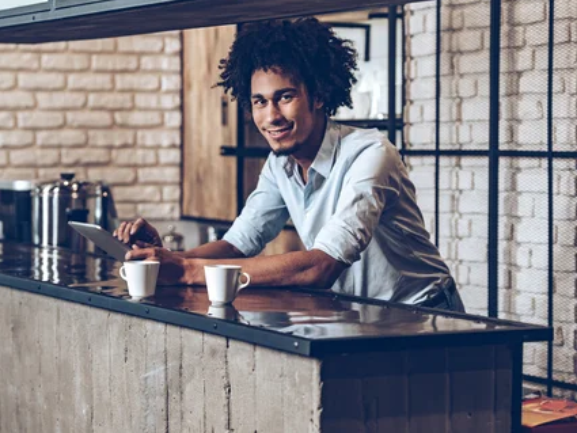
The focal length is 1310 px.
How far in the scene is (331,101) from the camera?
3.34 metres

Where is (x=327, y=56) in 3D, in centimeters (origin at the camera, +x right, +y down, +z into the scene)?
(10, -41, 335)

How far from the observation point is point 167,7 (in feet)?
10.5

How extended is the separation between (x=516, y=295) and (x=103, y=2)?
1.71 m

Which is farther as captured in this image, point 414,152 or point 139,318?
point 414,152

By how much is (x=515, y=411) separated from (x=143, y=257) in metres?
1.00

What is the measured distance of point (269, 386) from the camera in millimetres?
2441

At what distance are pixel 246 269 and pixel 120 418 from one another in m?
0.45

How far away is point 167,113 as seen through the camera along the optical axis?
6.22 metres

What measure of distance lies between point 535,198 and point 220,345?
184 centimetres

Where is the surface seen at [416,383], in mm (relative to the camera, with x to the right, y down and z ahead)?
(234, 306, 2403)

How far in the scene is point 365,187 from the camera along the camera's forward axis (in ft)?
10.2

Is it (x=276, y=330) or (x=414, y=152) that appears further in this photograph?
(x=414, y=152)

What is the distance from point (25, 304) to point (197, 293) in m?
0.62

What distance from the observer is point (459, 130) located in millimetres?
4434

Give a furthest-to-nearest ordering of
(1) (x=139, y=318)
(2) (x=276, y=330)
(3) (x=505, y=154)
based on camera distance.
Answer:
(3) (x=505, y=154) > (1) (x=139, y=318) > (2) (x=276, y=330)

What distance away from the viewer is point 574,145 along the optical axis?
4010mm

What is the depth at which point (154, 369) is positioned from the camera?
2.82m

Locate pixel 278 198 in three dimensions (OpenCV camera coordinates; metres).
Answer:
(-0.03, -0.05, 3.60)

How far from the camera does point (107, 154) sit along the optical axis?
6080 mm

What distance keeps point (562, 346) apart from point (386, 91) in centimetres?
165

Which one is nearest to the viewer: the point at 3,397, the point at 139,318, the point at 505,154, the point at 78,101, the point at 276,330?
the point at 276,330
